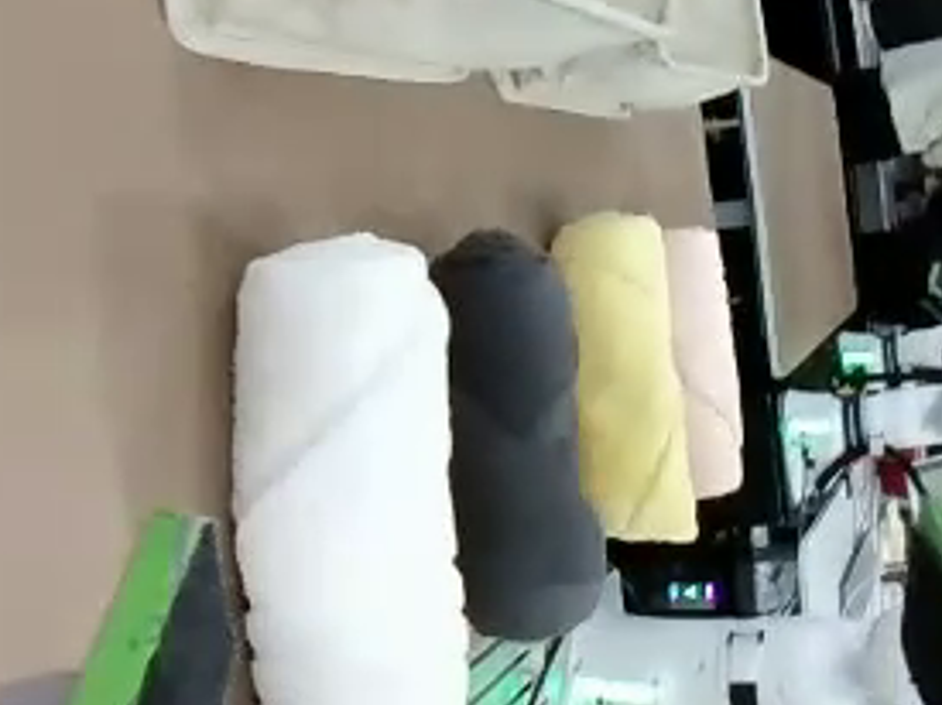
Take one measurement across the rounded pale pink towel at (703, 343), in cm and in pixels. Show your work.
Physical size ≈ 20.4 cm
Edge pixels: (692, 232), (720, 494)
Size in the image = √((720 - 692)² + (494 - 232)²) = 263 px
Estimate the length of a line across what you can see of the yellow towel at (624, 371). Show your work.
Physical size ≈ 21.3 cm
Edge pixels: (604, 213), (647, 539)
Size in the image = √((647 - 604)² + (539 - 213)²) = 329 px
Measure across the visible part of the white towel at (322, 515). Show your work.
Physical size ≈ 8.2 cm
Edge pixels: (238, 521), (450, 507)
Size in the image = √((450 - 238)² + (521 - 507)²) = 212 px
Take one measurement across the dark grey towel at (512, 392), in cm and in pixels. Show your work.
Physical size ≈ 20.7 cm
Edge pixels: (494, 229), (541, 637)
Size in the image = √((541 - 494)² + (637 - 229)²) = 411 px
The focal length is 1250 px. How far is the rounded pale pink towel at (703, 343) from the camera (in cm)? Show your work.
Distance = focal length · physical size / size in the image = 1250 · 20.4 / 263 = 97.0 cm
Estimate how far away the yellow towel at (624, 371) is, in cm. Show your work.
Distance = focal length · physical size / size in the image = 1250 · 21.3 / 329 = 80.9 cm
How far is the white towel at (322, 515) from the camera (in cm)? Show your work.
Distance = focal length · physical size / size in the image = 1250 · 8.2 / 212 = 48.3 cm
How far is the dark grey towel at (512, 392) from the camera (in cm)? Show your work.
Distance = focal length · physical size / size in the image = 1250 · 20.7 / 411 = 63.0 cm
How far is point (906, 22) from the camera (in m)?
4.181
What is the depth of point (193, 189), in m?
0.475
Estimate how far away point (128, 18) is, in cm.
44.8
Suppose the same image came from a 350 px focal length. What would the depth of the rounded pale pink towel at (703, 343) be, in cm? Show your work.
Distance = focal length · physical size / size in the image = 350 · 20.4 / 263 = 27.1 cm
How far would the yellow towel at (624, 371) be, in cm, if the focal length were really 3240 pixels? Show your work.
Distance = focal length · physical size / size in the image = 3240 · 21.3 / 329 = 209.8 cm
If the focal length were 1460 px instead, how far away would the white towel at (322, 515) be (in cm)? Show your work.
Distance = focal length · physical size / size in the image = 1460 · 8.2 / 212 = 56.5 cm
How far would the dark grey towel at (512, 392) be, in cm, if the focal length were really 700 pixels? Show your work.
Distance = focal length · physical size / size in the image = 700 · 20.7 / 411 = 35.3 cm
